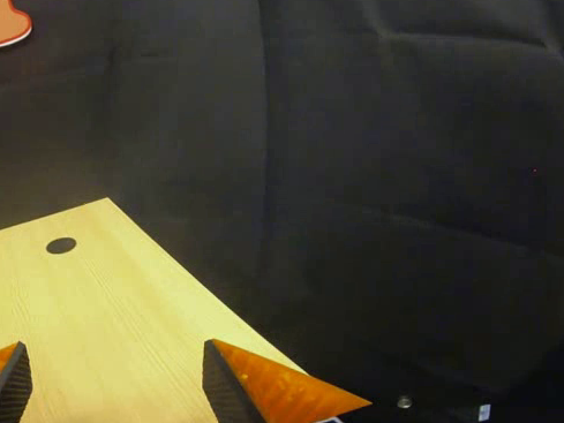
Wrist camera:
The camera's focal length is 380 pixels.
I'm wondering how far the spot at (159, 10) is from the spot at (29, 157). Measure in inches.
15.9 inches or so.
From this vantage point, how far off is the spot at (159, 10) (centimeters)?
Looks like 57.0 centimeters.
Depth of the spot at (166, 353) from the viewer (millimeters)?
369 millimeters, roughly.
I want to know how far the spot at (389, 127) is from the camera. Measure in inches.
It's about 23.3 inches away.
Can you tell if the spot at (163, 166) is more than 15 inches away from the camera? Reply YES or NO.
YES
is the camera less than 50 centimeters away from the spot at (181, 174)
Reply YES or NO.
NO
